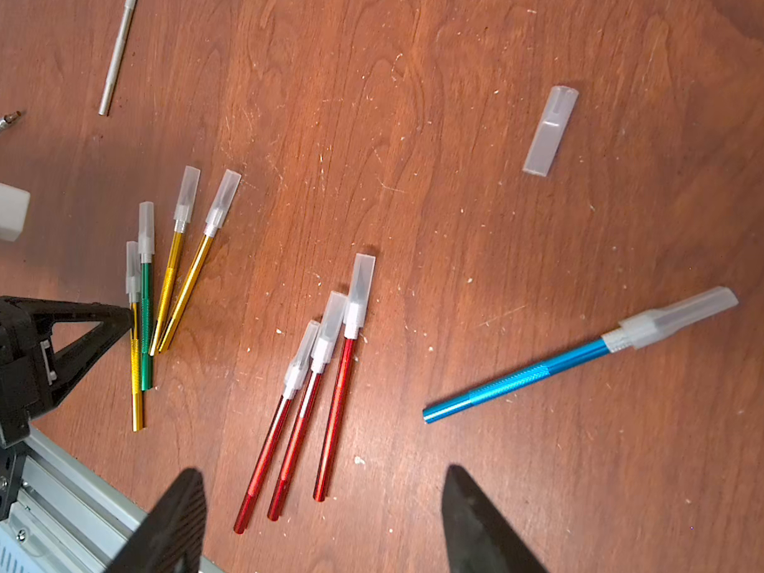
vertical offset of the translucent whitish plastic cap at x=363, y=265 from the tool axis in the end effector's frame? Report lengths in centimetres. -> 3.0 cm down
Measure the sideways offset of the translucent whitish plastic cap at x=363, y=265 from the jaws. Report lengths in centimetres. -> 2.2 cm right
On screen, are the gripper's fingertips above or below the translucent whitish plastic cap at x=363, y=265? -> below
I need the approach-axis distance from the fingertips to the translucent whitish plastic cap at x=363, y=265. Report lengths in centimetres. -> 16.1 cm
